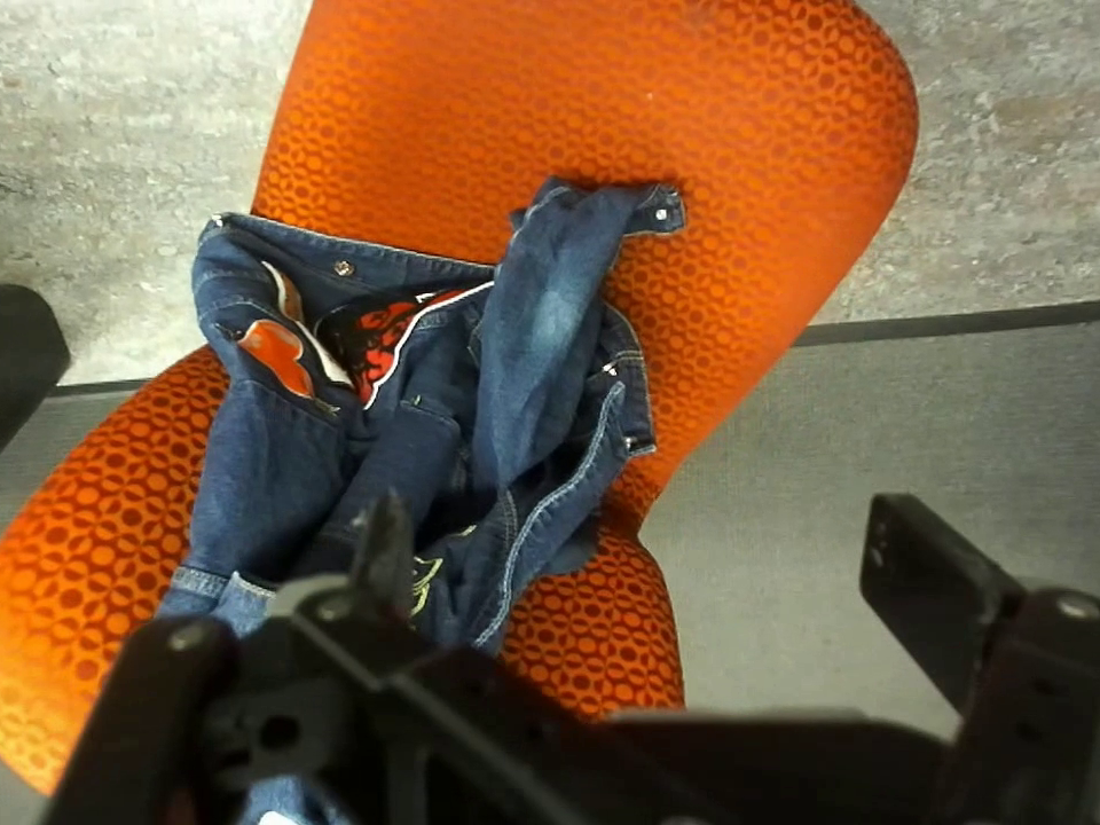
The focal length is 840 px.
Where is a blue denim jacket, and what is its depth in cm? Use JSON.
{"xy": [440, 376], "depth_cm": 66.3}
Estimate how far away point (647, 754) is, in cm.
8.4
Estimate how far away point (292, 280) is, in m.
0.737
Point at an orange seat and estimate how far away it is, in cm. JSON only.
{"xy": [736, 99], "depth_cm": 65.9}
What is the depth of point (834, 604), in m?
1.627
